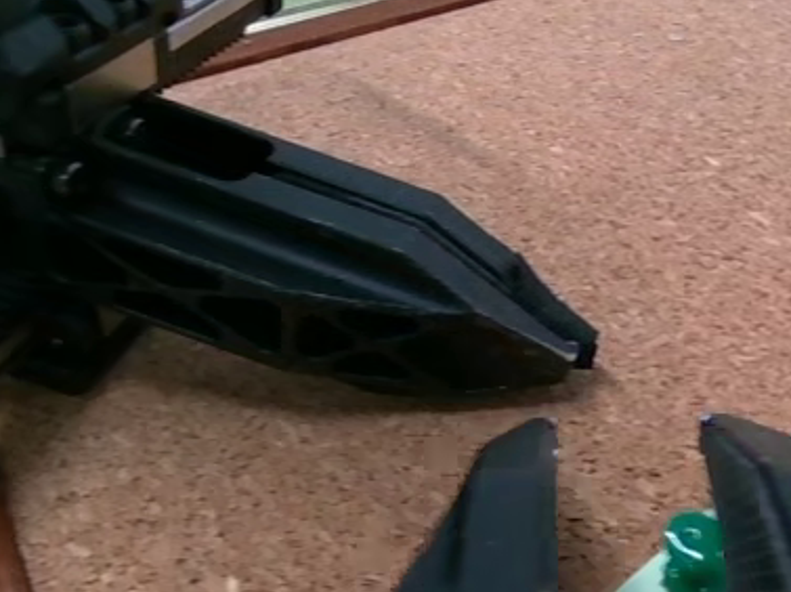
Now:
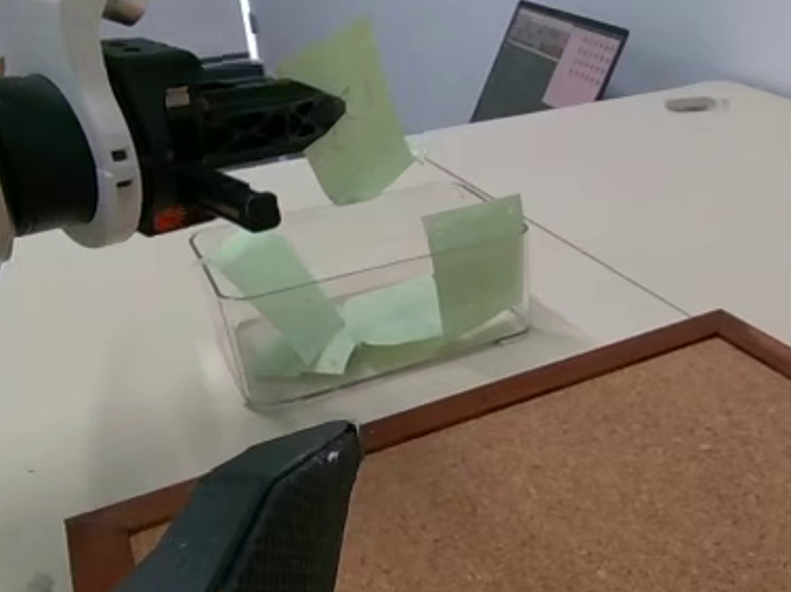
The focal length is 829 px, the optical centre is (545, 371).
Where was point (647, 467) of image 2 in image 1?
[604, 57]
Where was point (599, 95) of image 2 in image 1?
out of view
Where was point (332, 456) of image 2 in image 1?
on the gripper
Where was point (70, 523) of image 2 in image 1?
out of view
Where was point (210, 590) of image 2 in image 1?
on the gripper
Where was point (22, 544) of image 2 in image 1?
out of view
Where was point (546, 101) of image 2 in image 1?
out of view
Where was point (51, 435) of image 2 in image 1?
out of view
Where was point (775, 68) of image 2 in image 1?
out of view
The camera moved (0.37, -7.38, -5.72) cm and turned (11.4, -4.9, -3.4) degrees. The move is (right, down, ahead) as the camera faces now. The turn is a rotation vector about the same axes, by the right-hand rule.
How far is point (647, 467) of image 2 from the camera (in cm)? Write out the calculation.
In image 1: (604, 57)
Lens distortion: small
Corrected for the turn = (604, 57) rotated by (-11.4, 4.9, 3.4) degrees = (684, 238)
Parallax in y = 238 - 467 = -229 px
Pixels from centre = 238 - 371 = -133 px
Depth = (focal length × move down - pixels from centre × move ahead) / parallax = (829 × (-7.38) - (-133) × (-5.72)) / (-229) = (-6118.02 - 760.76) / (-229) = -6878.78 / (-229) = 30.0 cm
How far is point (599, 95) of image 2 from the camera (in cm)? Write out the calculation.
In image 1: out of view, so can't triangulate
Estimated depth ≈ 94.9 cm
